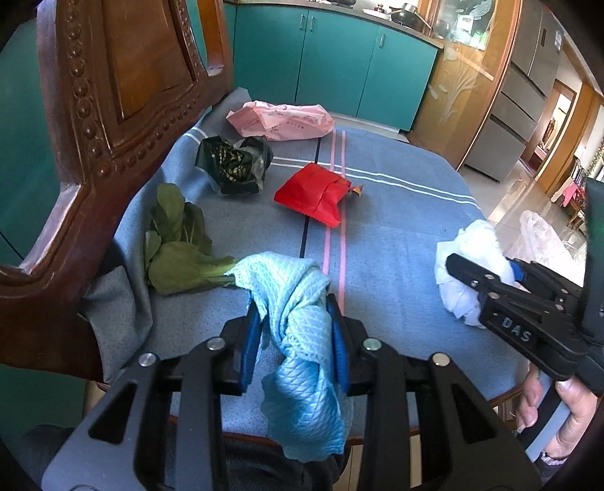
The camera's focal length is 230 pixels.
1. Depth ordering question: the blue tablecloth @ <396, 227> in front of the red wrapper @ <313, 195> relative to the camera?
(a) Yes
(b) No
b
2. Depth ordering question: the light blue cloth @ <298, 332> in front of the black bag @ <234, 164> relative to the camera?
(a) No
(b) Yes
b
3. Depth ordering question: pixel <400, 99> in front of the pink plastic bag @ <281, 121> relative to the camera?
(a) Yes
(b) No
b
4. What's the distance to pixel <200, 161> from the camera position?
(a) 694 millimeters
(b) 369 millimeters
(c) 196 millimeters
c
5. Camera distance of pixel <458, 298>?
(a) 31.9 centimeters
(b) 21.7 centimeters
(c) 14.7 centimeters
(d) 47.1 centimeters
c
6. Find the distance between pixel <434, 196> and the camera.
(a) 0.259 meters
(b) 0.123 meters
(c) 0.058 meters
a
